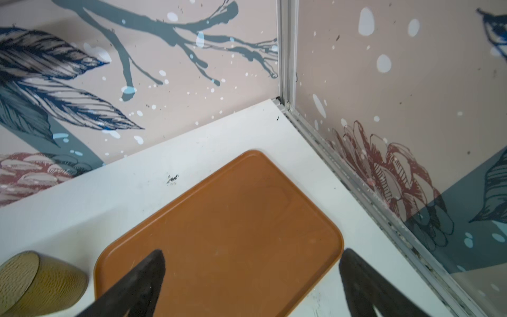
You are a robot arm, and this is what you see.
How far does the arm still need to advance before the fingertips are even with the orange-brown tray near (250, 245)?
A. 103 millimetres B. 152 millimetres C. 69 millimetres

B

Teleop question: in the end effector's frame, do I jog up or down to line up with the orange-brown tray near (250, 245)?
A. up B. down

B

